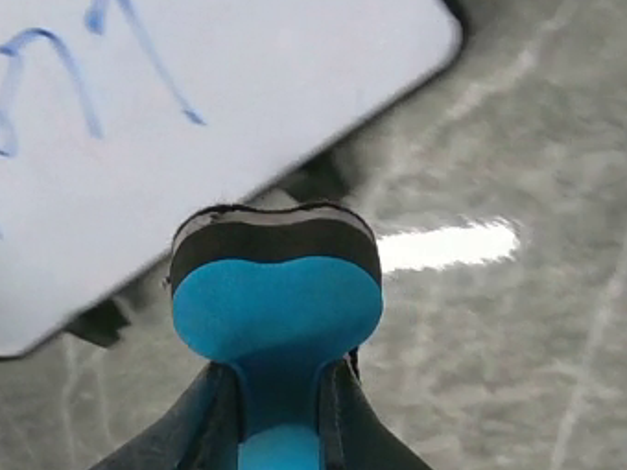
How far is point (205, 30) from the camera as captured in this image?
9.57 inches

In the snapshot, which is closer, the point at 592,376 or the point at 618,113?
the point at 618,113

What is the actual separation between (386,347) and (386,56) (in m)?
0.151

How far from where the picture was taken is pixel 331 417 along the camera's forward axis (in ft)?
0.352

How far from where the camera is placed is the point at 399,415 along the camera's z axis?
1.205 feet

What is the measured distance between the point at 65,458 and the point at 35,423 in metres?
0.030

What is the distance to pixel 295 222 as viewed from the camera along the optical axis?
13.1 centimetres

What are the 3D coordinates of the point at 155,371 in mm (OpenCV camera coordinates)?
(-91, 79, 413)

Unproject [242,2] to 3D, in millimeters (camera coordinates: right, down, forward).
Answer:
(-23, -74, 235)

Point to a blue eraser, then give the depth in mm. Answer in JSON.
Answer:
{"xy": [275, 306], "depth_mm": 126}

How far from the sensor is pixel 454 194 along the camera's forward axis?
31.9cm

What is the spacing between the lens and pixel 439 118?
0.310m

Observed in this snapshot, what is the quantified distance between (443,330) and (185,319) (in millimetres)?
235

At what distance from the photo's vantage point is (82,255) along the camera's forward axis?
0.326 metres

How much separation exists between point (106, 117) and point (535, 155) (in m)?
0.171

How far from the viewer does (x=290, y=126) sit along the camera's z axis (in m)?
0.285

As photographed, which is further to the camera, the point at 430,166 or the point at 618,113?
the point at 430,166

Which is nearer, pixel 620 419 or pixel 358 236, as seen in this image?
pixel 358 236
